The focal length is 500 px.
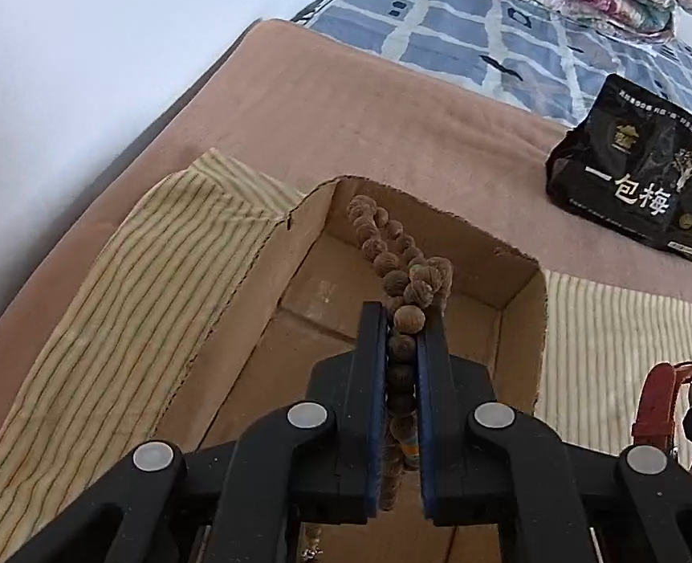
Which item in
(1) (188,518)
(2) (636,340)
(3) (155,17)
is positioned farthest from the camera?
(2) (636,340)

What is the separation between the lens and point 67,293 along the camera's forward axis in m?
0.306

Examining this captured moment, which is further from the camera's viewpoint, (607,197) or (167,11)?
(607,197)

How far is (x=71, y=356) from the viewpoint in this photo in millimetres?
283

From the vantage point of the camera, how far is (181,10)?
0.387 m

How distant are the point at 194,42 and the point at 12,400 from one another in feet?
1.213

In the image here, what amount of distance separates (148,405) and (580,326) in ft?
1.104

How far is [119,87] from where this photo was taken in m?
0.358

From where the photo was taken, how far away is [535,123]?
1.889 feet

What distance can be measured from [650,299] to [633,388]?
11.1 centimetres

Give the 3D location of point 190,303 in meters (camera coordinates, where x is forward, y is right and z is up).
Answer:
(0.326, -0.105, -0.017)

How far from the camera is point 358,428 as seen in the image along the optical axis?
0.079m

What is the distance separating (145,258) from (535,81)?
2.037 feet

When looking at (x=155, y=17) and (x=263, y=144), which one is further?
(x=263, y=144)

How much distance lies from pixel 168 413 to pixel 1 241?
194 millimetres

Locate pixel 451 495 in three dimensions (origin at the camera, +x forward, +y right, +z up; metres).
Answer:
(0.067, 0.014, -0.032)

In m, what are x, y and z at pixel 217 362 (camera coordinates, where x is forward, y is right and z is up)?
(0.265, -0.071, -0.046)

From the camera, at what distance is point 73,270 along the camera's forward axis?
0.317 m

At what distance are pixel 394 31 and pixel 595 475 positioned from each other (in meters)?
0.754

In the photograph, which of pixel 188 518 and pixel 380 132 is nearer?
pixel 188 518

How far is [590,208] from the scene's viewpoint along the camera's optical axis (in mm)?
473

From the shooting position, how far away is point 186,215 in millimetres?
369

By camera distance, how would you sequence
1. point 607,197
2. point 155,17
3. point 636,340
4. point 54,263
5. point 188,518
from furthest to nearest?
point 607,197
point 636,340
point 155,17
point 54,263
point 188,518
